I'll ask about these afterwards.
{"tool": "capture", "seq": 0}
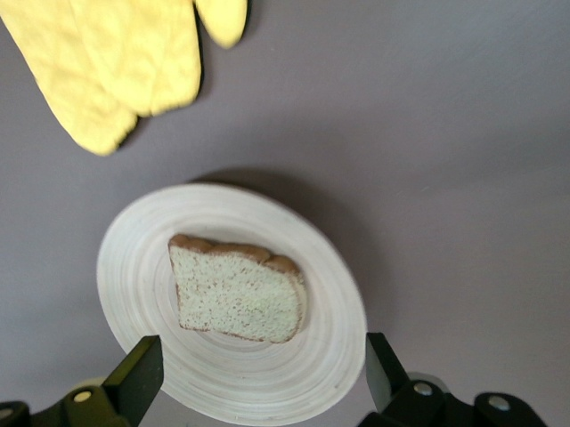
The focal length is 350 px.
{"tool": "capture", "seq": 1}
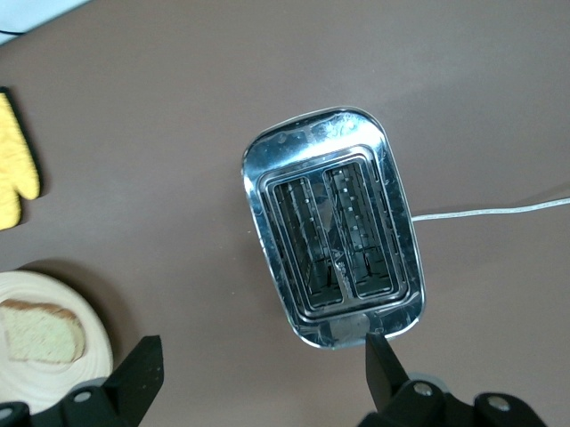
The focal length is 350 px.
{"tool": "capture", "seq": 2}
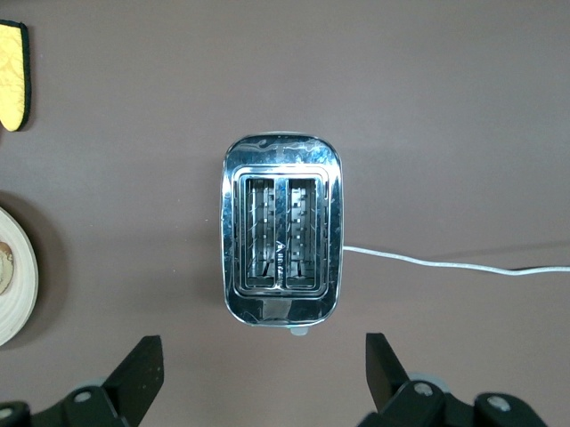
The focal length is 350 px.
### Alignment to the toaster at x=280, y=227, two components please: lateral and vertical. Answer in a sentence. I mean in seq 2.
I'd say 6 mm to the right and 12 mm up.

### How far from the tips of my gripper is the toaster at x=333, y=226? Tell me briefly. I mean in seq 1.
202 mm.

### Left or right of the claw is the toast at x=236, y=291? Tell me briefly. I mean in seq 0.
Confirmed: left.

